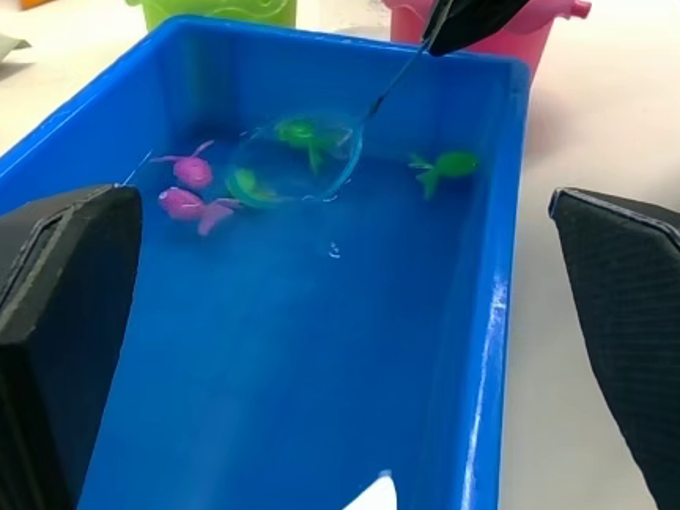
Q1. From the camera, how far is the pink bucket at [406, 0]? A rough figure will do. Spell it out.
A1. thirty-five centimetres

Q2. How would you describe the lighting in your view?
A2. Bright, with some glare

Q3. Compute the norm of the vector from the surface at [181, 167] to the surface at [317, 277]. A rough figure will do. Spell it out.
A3. ten centimetres

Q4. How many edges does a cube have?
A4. A cube has twelve edges.

Q5. Out of the surface at [277, 29] and the surface at [317, 277], which is closer in?
A5. the surface at [317, 277]

Q6. The pink bucket at [406, 0] to the surface at [299, 156], how far? A rough figure will do. Spell it out.
A6. eleven centimetres

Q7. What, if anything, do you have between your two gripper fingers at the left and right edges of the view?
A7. Nothing, they are open

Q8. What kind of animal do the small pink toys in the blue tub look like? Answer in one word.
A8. Fish

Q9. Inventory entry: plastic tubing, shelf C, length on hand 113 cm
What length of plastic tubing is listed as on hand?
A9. 113 cm

